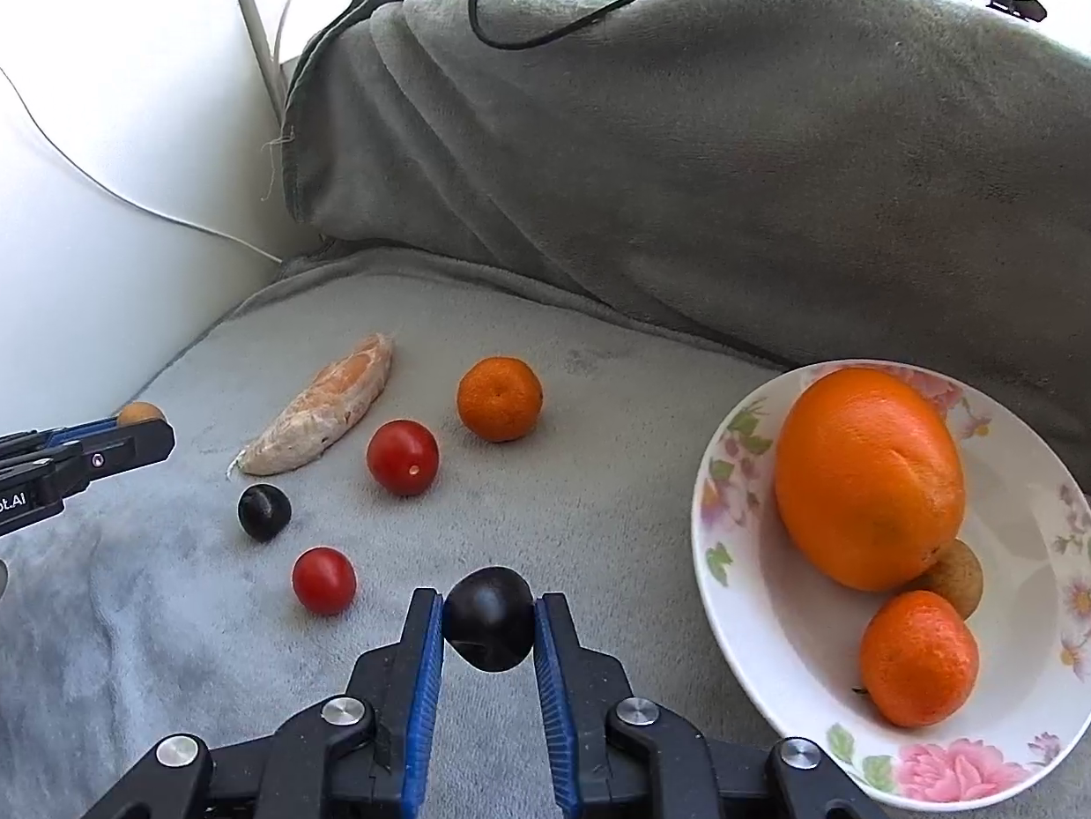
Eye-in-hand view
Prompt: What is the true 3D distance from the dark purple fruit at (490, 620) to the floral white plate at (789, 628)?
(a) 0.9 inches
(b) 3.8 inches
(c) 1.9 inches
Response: b

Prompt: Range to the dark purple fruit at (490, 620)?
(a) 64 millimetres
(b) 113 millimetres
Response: b

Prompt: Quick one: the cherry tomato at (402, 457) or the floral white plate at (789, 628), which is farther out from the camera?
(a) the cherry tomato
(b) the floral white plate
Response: a

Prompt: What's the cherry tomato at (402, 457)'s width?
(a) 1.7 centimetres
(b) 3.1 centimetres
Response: b

